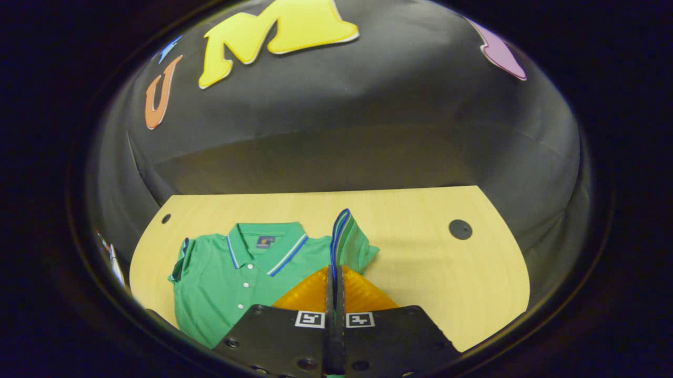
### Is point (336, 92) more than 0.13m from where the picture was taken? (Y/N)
Y

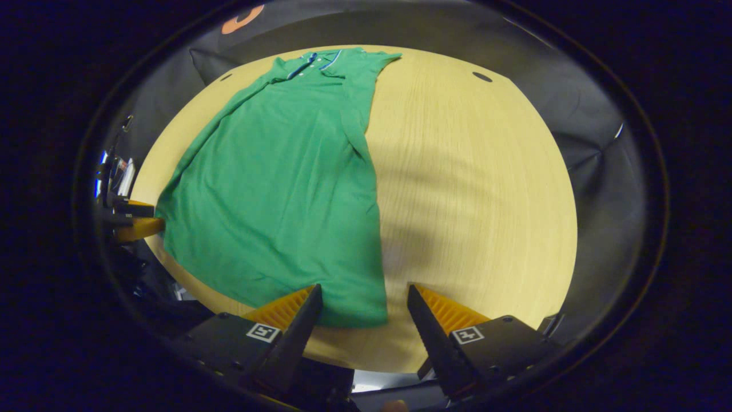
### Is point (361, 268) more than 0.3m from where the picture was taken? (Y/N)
N

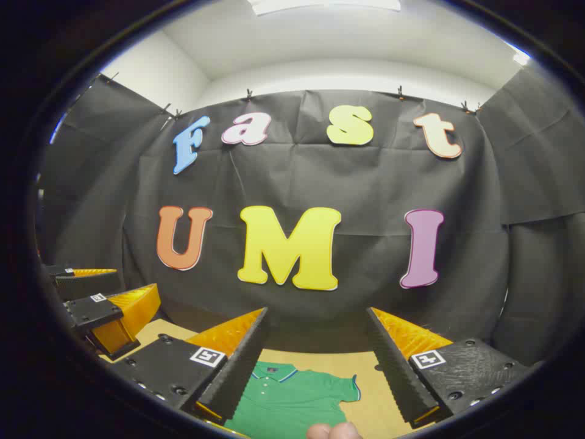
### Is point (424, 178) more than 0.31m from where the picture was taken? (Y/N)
Y

